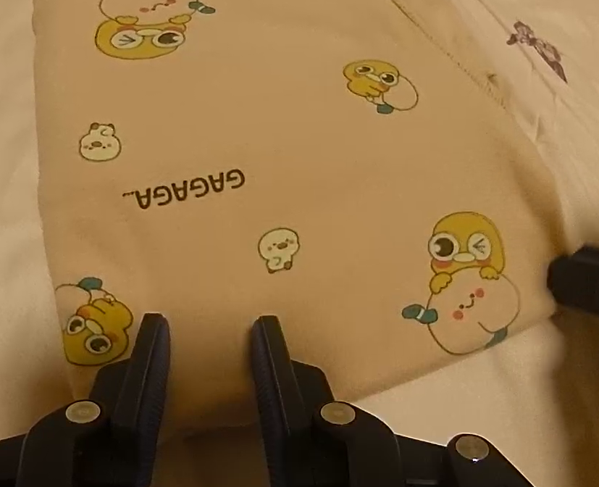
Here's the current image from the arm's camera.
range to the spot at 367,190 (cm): 13.9
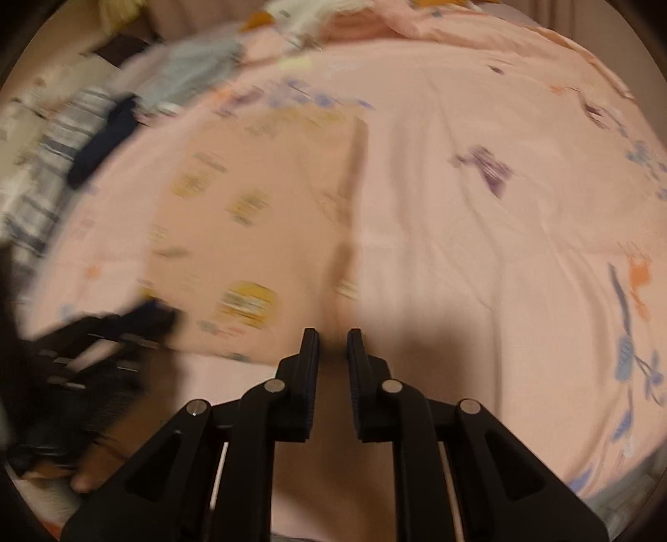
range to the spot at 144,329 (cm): 13.0
